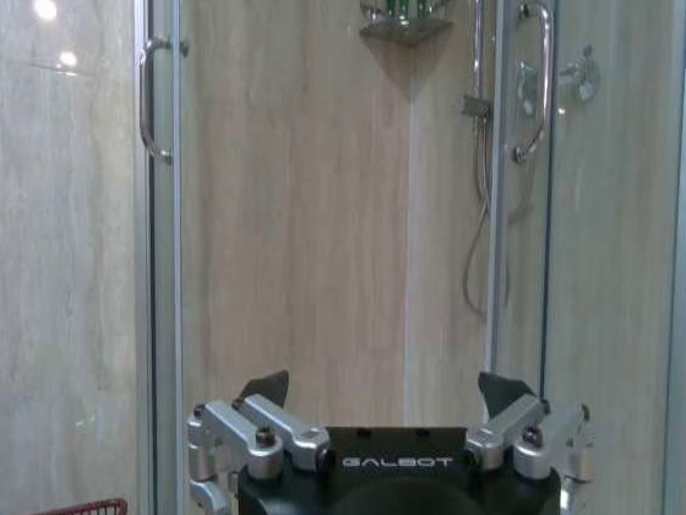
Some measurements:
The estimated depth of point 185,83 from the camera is 111 cm.
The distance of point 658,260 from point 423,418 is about 82 cm.
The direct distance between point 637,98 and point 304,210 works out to 89 cm.
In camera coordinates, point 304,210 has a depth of 129 cm.
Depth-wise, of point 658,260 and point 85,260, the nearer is point 658,260.
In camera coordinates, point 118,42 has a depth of 104 cm.
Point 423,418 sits 135 cm from the camera.
